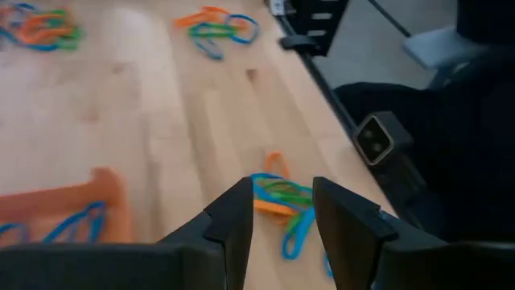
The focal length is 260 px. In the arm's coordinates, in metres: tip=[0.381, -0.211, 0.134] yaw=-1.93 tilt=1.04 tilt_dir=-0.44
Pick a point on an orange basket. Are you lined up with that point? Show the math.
Orange basket: at (38, 209)
Going straight down, the gripper lands at: (249, 274)
Error right in the picture ≈ -0.177 m
Error up in the picture ≈ 0.039 m
Picture right, in the arm's axes = (cos(yaw), sin(yaw)) = (cos(-1.93), sin(-1.93)) = (-0.352, -0.936)
Picture up, in the arm's axes = (-sin(yaw), cos(yaw)) = (0.936, -0.352)
Move = error right * picture right + error up * picture up = -0.177 * (-0.352, -0.936) + 0.039 * (0.936, -0.352) = (0.099, 0.152) m
Target = tip + move = (0.381, -0.211) + (0.099, 0.152) = (0.480, -0.059) m
Distance to move = sqrt(0.099^2 + 0.152^2) = 0.181 m
Lined up (within 0.02 m)? 0.181 >= 0.02, so no
